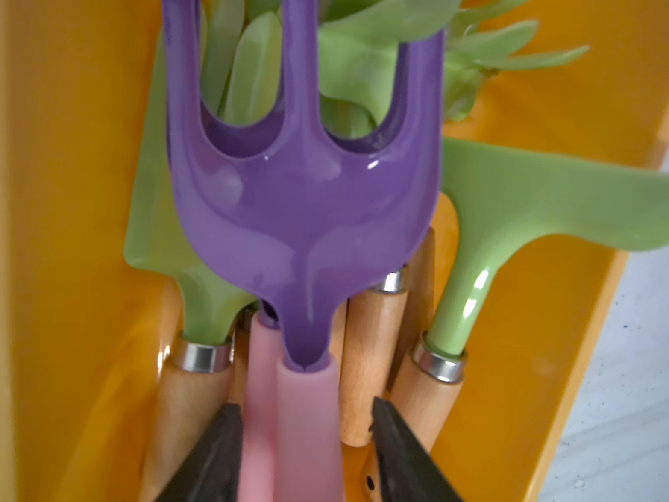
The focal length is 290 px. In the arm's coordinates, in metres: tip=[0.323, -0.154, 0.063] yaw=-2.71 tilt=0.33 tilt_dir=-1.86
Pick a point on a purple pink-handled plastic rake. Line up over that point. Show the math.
Purple pink-handled plastic rake: at (300, 206)
Where the gripper would land: (298, 413)
Gap right in the picture ≈ -0.001 m
Gap up in the picture ≈ 0.064 m
Picture right, in the arm's axes = (cos(yaw), sin(yaw)) = (cos(-2.71), sin(-2.71)) = (-0.908, -0.418)
Picture up, in the arm's axes = (-sin(yaw), cos(yaw)) = (0.418, -0.908)
Move = gap right × picture right + gap up × picture up = -0.001 × (-0.908, -0.418) + 0.064 × (0.418, -0.908) = (0.028, -0.058) m
Target = tip + move = (0.323, -0.154) + (0.028, -0.058) = (0.351, -0.212) m
Distance to move = √(0.028² + (-0.058)²) = 0.064 m
Lined up before the move (within 0.02 m)? 0.064 ≥ 0.02, so no
